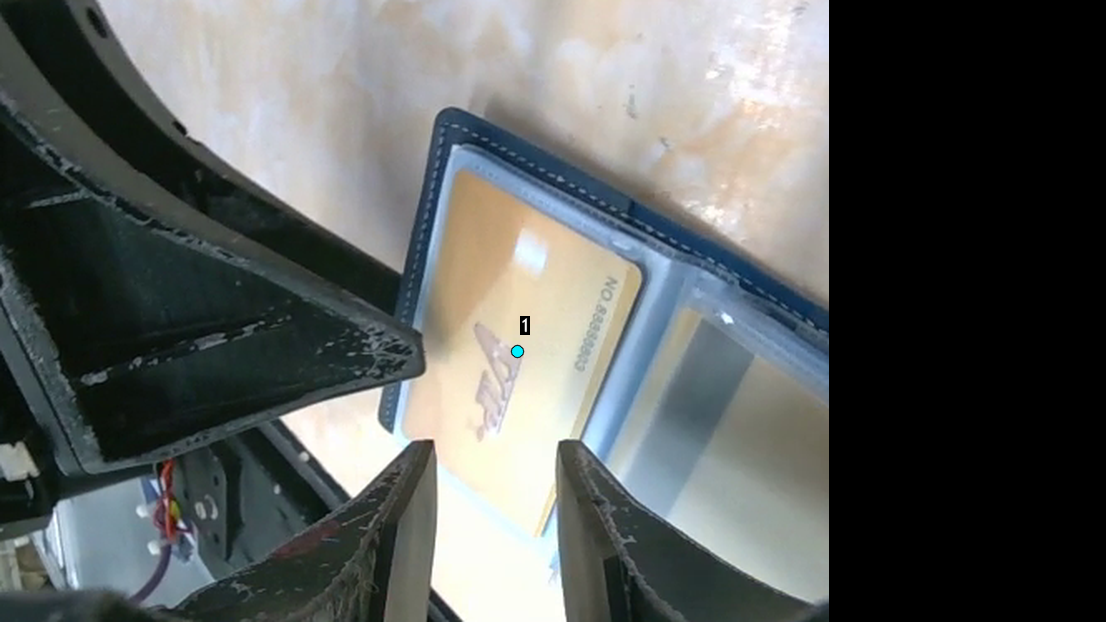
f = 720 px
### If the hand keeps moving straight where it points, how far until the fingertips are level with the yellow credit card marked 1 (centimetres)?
Roughly 3.6 centimeters.

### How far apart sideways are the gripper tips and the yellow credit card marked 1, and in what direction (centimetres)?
Right by 0.5 centimeters.

